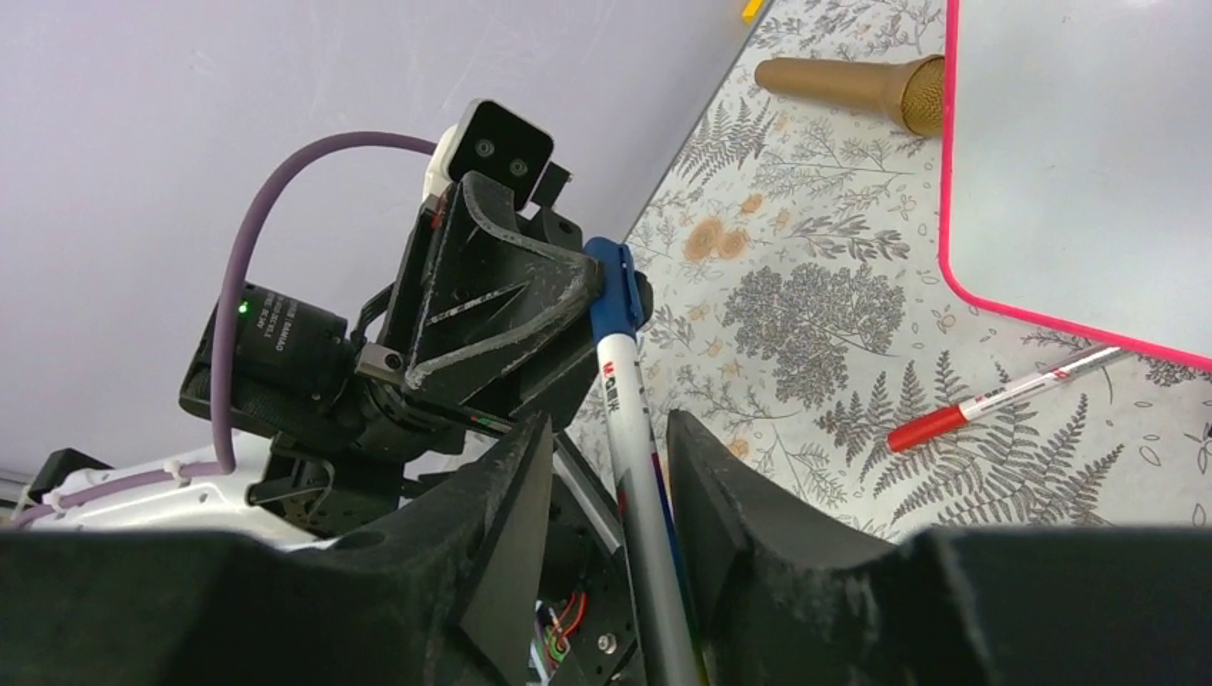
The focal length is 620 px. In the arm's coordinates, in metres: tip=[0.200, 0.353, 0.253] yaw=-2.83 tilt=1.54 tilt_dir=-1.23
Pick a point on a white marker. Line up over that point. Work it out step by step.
White marker: pixel (618, 372)
Where the gripper would land: (1014, 607)
Offset right in the image ≈ 0.011 m (measured parallel to the ground, though from here the point appears left of the landing spot)
Offset up in the image ≈ 0.006 m
Image right, in the arm's axes = (cos(yaw), sin(yaw)) = (cos(-2.83), sin(-2.83)) = (-0.952, -0.307)
Image up, in the arm's axes = (-sin(yaw), cos(yaw)) = (0.307, -0.952)
Move = offset right × image right + offset up × image up = 0.011 × (-0.952, -0.307) + 0.006 × (0.307, -0.952) = (-0.009, -0.009) m
Target = tip + move = (0.200, 0.353) + (-0.009, -0.009) = (0.191, 0.344) m
Length of the move = √((-0.009)² + (-0.009)²) = 0.013 m
Lined up to begin with (within 0.02 m)? 0.013 < 0.02, so yes
